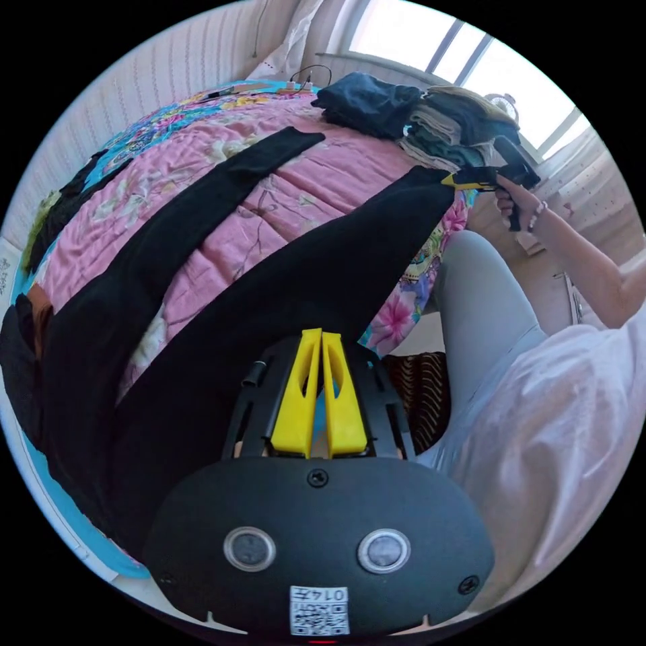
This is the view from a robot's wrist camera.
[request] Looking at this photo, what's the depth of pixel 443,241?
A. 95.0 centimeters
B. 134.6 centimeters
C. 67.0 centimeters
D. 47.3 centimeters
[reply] D. 47.3 centimeters
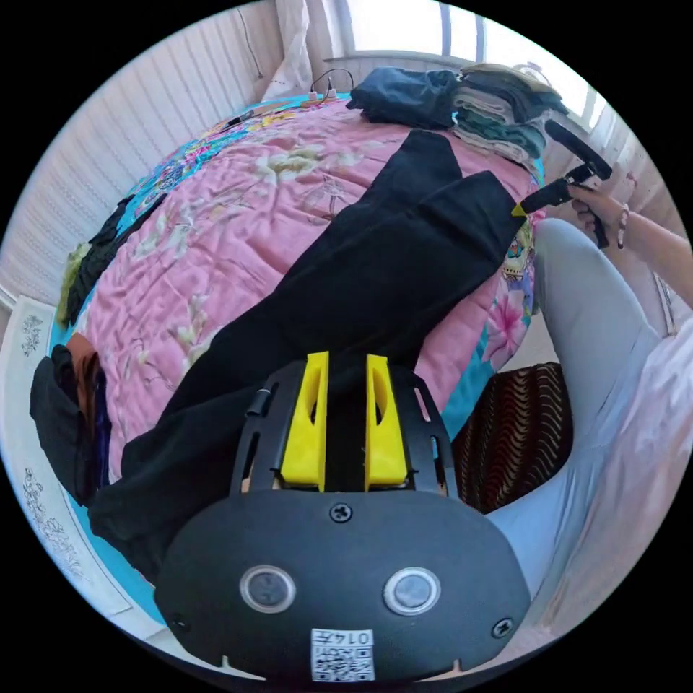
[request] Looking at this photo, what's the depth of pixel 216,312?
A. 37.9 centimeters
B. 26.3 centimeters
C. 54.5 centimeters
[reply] B. 26.3 centimeters
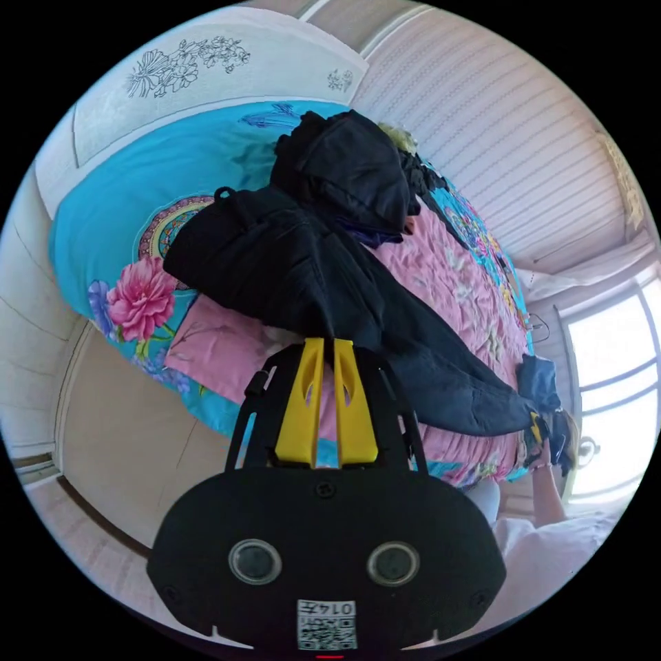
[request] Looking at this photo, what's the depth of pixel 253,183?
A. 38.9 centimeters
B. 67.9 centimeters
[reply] A. 38.9 centimeters
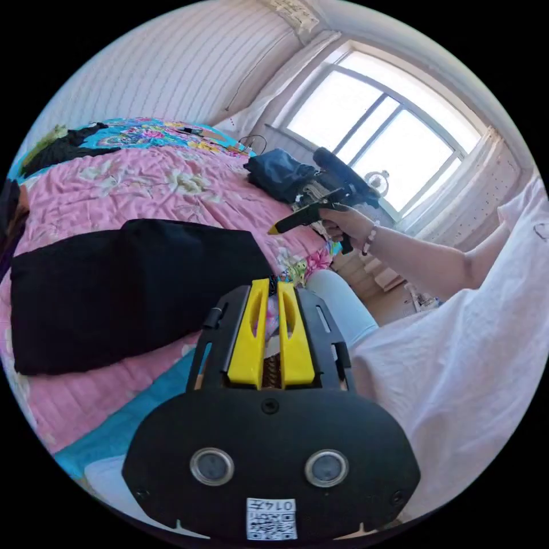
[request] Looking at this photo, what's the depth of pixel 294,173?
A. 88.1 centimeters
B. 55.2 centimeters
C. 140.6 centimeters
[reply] A. 88.1 centimeters
